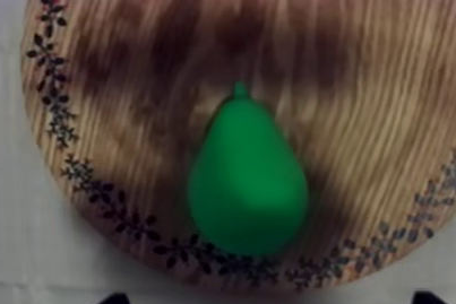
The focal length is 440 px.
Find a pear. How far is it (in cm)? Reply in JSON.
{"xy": [247, 184], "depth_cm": 20.6}
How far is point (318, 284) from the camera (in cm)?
26.3
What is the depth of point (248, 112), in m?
0.21
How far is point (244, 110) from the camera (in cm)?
21.4
